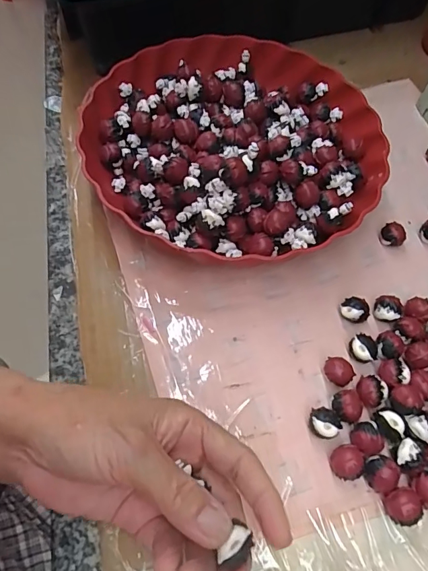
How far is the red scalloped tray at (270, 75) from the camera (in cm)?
36.4
